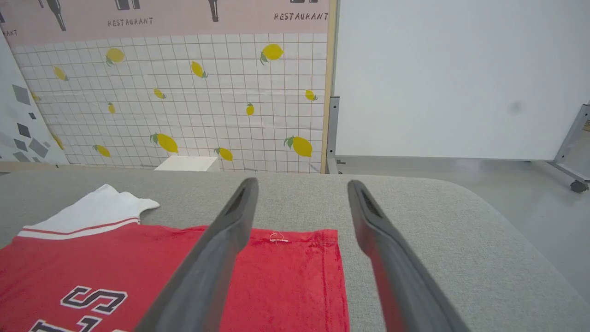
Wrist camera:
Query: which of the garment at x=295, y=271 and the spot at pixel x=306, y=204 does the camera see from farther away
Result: Looks like the spot at pixel x=306, y=204.
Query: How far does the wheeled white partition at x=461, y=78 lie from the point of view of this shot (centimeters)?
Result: 91.4 cm, roughly.
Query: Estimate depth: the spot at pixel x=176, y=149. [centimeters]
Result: About 100.4 cm from the camera.
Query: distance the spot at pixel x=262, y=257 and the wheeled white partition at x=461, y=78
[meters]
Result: The distance is about 1.065 m.
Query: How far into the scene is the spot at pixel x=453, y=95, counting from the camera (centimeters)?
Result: The camera is 95.1 cm from the spot at pixel x=453, y=95.
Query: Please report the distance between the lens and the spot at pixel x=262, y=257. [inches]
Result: The spot at pixel x=262, y=257 sits about 10.7 in away.
